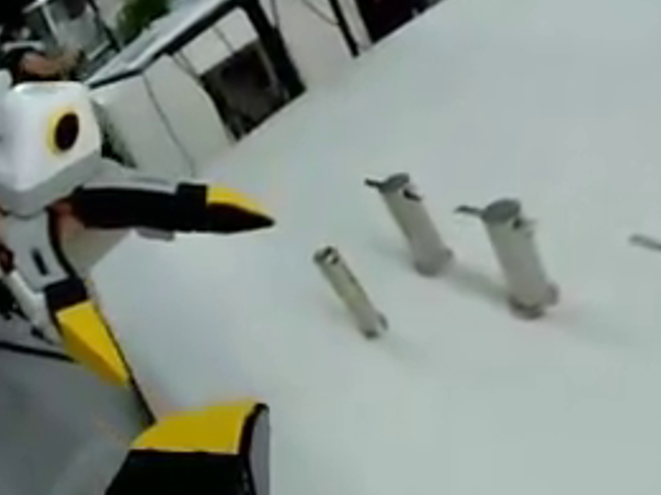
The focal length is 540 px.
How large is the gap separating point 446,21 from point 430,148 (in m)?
0.372

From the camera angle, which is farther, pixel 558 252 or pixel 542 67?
pixel 542 67

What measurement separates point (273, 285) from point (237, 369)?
0.077m

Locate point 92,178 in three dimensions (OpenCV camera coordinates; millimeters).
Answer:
(-159, -39, 332)

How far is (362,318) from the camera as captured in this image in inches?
12.04

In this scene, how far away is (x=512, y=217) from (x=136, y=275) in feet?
1.404

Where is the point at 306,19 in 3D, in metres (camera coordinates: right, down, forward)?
(-0.138, -0.950, 2.160)

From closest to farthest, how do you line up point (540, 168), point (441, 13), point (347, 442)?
1. point (347, 442)
2. point (540, 168)
3. point (441, 13)

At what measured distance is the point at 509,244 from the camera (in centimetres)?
24.0

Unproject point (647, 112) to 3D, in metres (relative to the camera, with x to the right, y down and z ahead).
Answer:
(0.231, -0.098, 0.341)

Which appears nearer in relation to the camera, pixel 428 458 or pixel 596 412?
pixel 596 412

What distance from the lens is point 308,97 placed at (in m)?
0.716

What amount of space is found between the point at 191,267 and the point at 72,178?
19.6 cm

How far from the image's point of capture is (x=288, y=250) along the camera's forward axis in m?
0.433

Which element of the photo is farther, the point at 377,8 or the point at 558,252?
the point at 377,8

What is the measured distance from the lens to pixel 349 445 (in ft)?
0.862

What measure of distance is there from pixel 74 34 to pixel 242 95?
114.13 inches

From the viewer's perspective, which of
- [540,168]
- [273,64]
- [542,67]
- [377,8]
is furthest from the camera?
[377,8]

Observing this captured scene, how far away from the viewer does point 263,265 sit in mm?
437

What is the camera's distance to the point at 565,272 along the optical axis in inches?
10.75

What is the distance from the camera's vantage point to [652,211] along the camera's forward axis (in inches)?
10.64

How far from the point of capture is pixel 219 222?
0.349 m

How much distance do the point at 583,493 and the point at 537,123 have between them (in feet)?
0.999
